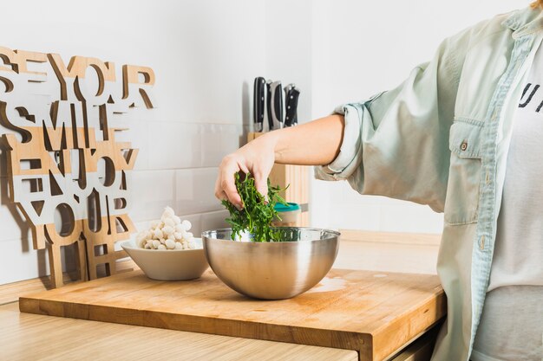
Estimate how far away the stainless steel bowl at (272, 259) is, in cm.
118.7
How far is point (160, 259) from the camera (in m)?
1.384
